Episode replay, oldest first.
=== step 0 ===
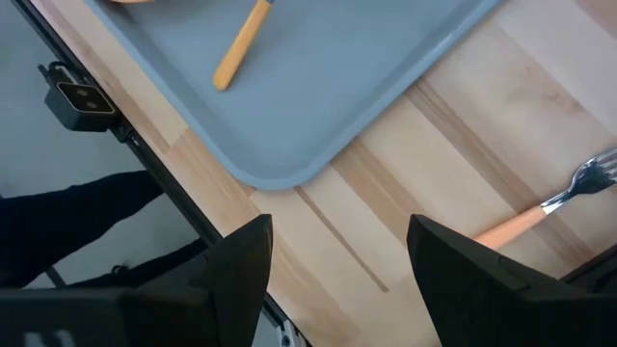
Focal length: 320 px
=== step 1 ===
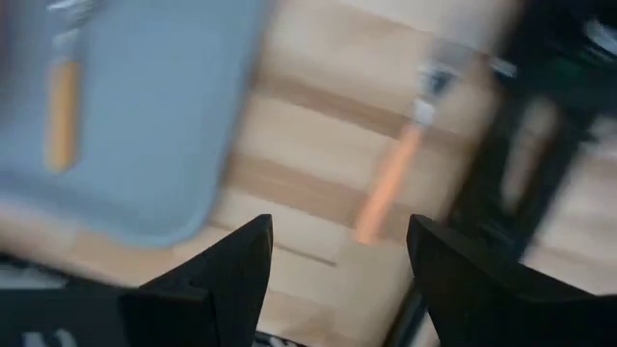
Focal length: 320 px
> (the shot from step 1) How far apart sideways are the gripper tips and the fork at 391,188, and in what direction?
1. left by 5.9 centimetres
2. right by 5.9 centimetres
2
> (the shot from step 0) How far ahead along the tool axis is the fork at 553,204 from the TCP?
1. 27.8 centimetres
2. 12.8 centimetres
2
